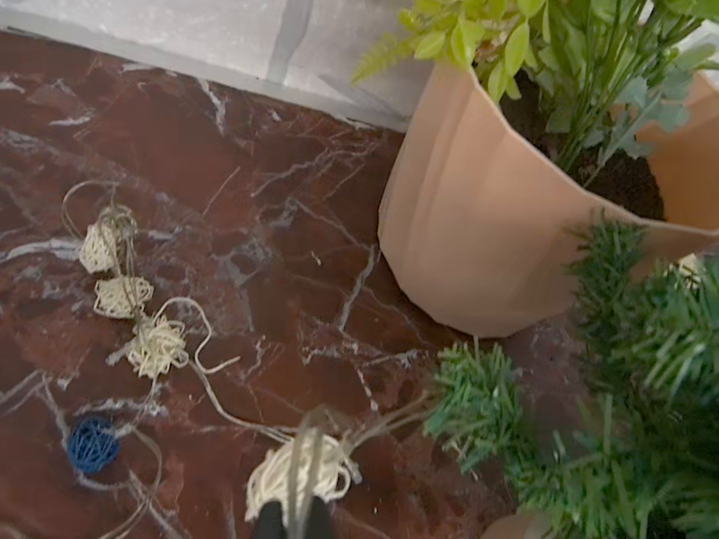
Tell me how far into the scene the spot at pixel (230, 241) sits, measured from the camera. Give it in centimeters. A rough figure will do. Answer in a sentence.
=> The spot at pixel (230, 241) sits 42 cm from the camera.
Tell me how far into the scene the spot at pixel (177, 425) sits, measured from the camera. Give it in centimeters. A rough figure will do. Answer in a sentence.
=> The spot at pixel (177, 425) sits 34 cm from the camera.
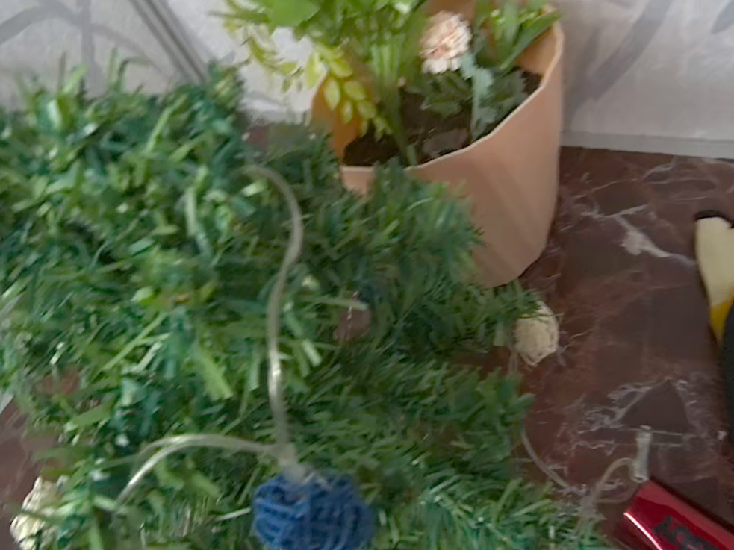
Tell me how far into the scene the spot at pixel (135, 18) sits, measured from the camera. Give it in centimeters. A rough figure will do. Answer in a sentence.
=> The spot at pixel (135, 18) sits 78 cm from the camera.
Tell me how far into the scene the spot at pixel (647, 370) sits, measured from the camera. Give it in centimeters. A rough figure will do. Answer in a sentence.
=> The spot at pixel (647, 370) sits 39 cm from the camera.
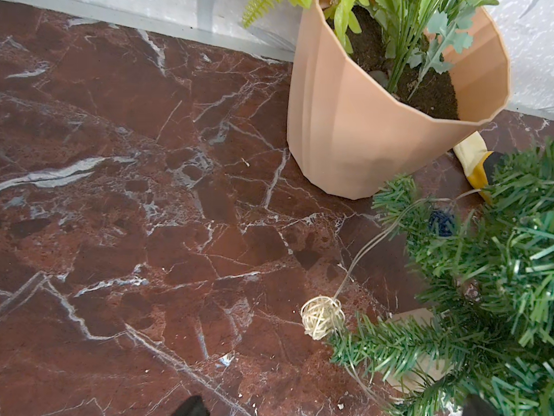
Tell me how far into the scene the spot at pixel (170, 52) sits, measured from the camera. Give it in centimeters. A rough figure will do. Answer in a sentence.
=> The spot at pixel (170, 52) sits 43 cm from the camera.
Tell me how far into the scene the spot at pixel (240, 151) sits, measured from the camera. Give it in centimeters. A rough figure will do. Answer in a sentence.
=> The spot at pixel (240, 151) sits 39 cm from the camera.
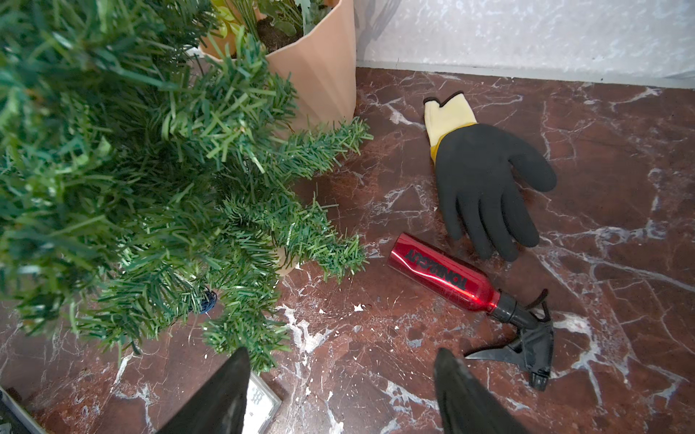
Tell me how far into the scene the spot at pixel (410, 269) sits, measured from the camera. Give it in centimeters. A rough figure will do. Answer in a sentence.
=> The spot at pixel (410, 269) sits 29 cm from the camera.
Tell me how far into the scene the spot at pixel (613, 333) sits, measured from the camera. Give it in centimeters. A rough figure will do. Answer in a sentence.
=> The spot at pixel (613, 333) sits 26 cm from the camera.
